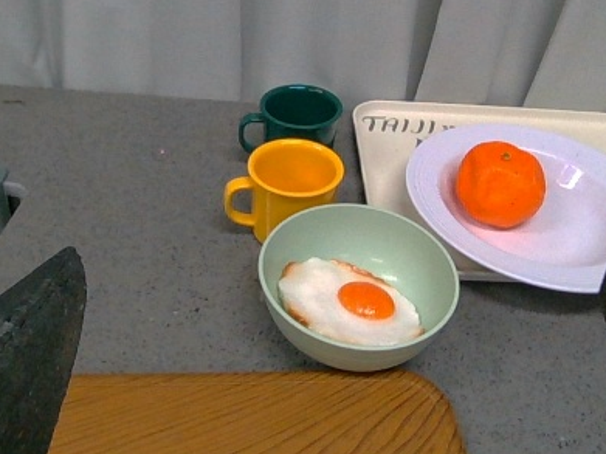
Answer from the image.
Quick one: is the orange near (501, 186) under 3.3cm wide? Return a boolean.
False
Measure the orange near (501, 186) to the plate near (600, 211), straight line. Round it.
Around 13cm, point to point.
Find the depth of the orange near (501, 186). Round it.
Roughly 51cm.
